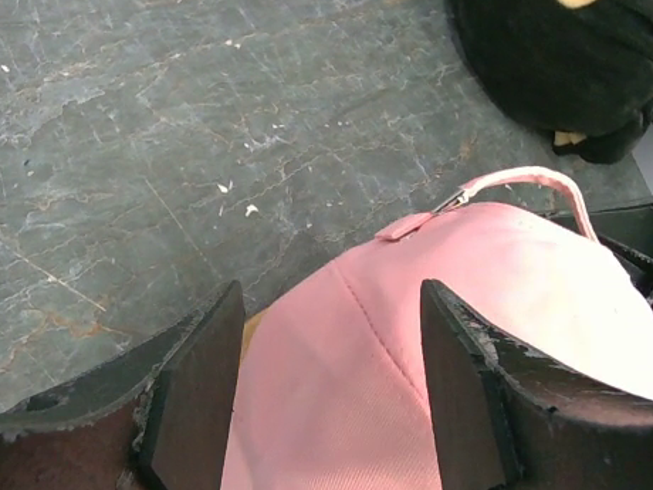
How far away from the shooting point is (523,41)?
48.0cm

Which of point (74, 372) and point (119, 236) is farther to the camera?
point (119, 236)

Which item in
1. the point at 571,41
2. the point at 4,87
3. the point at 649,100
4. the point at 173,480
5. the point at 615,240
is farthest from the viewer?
the point at 649,100

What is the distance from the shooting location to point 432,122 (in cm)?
51.6

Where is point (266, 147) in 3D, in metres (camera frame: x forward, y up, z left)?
(0.427, 0.076, 0.046)

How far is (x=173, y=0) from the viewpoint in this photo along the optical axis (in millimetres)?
429

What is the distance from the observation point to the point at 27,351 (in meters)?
0.315

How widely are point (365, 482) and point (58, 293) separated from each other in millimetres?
238

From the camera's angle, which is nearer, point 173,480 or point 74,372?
point 173,480

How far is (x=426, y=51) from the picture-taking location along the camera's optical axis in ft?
1.779

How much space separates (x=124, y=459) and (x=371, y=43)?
498 millimetres

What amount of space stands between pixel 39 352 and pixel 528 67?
17.70 inches

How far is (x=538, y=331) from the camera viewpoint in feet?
0.568

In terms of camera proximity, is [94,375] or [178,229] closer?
[94,375]

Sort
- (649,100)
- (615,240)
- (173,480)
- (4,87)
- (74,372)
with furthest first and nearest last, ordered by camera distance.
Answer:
(649,100) > (4,87) > (74,372) > (615,240) > (173,480)

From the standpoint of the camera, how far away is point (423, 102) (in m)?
0.519

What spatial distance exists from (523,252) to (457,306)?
81mm

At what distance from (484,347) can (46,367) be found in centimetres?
29.4

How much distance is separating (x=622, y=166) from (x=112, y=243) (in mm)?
566

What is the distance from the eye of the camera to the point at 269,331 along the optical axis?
0.218 meters

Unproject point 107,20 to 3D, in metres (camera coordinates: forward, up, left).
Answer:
(0.398, 0.163, 0.160)

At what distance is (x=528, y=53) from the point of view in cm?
48.3

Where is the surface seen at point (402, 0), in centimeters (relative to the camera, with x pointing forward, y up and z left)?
(55.1, 24.8, -7.7)
